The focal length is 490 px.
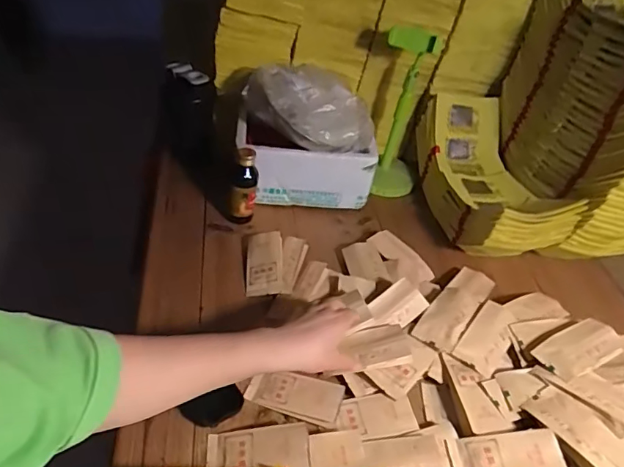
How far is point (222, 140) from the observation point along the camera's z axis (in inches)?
40.40

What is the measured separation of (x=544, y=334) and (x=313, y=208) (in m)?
0.403

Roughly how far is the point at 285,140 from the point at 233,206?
133 mm

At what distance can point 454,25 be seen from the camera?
0.875m

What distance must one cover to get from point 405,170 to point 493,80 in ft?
0.721

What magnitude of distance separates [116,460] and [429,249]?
581mm

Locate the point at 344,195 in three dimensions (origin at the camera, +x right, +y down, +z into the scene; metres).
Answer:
(0.052, -0.063, 0.840)

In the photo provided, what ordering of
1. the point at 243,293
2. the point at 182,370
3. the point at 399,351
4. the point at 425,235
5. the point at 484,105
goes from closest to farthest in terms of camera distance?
the point at 182,370, the point at 399,351, the point at 243,293, the point at 425,235, the point at 484,105

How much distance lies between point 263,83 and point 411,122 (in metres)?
0.356

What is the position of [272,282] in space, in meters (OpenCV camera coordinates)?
(-0.059, 0.071, 0.689)

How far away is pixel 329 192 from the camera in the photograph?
0.834 meters

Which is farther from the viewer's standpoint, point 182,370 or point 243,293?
point 243,293

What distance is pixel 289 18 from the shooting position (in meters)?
0.803

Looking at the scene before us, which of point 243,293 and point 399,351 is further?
point 243,293

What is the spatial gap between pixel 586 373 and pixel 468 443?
0.577 ft

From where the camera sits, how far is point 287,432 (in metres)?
0.501

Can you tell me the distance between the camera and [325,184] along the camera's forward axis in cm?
82.1

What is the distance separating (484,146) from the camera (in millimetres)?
932

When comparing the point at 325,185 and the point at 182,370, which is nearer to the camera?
the point at 182,370

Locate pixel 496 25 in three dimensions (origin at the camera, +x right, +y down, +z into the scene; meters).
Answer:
(0.303, -0.345, 0.872)

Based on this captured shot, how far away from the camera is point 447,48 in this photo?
0.898 metres

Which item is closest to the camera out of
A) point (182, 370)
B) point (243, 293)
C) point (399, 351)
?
point (182, 370)

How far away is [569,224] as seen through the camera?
2.405ft
